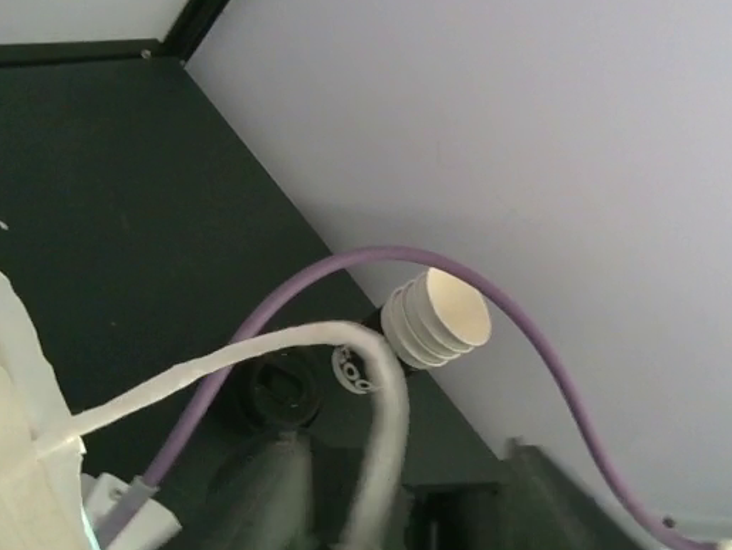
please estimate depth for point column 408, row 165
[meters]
0.676
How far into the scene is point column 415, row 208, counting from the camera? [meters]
0.693
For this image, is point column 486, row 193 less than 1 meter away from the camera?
Yes.
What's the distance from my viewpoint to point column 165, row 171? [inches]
23.3
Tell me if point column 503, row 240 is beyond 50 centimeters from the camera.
Yes.
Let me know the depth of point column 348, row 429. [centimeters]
57.5
